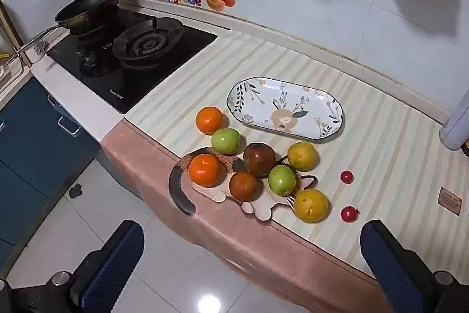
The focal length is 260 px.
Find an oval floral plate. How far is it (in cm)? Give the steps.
Pixel: (265, 103)
Edge pixels: (228, 95), (342, 120)
Apparent size = sqrt((342 - 228)**2 + (120 - 95)**2) = 117 px
Actual size ~ 28.3 cm
Depth = focal length * actual size / apparent size = 260 * 28.3 / 117 = 62.9 cm
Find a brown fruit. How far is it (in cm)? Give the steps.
Pixel: (260, 156)
Edge pixels: (244, 151), (273, 166)
Apparent size = sqrt((273 - 244)**2 + (166 - 151)**2) = 33 px
Actual size ~ 6.5 cm
Depth = focal length * actual size / apparent size = 260 * 6.5 / 33 = 51.2 cm
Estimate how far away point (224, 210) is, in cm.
50.8
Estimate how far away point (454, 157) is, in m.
0.559
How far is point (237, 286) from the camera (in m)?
1.107
